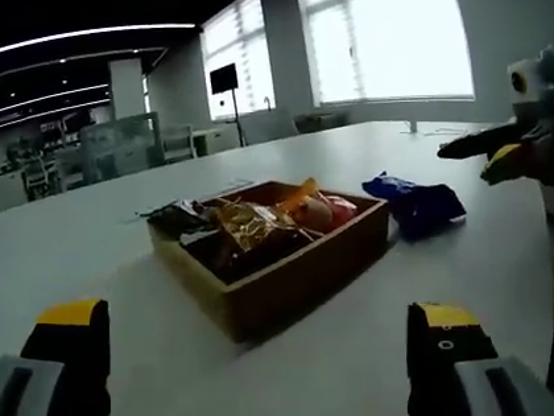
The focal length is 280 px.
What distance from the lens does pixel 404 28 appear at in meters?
1.895

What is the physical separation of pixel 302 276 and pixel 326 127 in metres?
2.502

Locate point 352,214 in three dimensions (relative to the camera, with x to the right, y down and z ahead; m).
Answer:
(0.078, 0.008, 0.278)

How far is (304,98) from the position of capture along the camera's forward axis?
9.684 ft

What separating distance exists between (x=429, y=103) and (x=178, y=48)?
15.611 feet

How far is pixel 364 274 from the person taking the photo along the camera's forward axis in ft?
0.816

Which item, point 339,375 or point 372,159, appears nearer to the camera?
point 339,375

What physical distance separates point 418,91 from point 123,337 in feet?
8.493

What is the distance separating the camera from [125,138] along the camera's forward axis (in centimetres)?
119.9

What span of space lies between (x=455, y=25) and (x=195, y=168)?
7.560 ft

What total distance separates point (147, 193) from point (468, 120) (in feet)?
7.585

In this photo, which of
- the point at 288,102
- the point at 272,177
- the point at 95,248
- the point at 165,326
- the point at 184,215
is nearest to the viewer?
the point at 165,326

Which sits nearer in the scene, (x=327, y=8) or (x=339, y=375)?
(x=339, y=375)

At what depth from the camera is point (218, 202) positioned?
0.369m

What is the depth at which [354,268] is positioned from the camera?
0.848 ft

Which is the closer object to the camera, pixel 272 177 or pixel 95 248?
pixel 95 248

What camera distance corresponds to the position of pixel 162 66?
513.2cm

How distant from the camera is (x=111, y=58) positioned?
423.0 centimetres

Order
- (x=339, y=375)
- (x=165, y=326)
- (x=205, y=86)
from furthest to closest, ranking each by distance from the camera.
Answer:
(x=205, y=86) → (x=165, y=326) → (x=339, y=375)

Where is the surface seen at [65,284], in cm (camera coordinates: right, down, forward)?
(-25.1, 10.2, 25.3)

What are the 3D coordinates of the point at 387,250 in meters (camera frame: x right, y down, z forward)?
(0.119, 0.047, 0.281)

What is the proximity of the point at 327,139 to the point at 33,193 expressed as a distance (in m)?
5.358

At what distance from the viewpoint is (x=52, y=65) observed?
136.13 inches
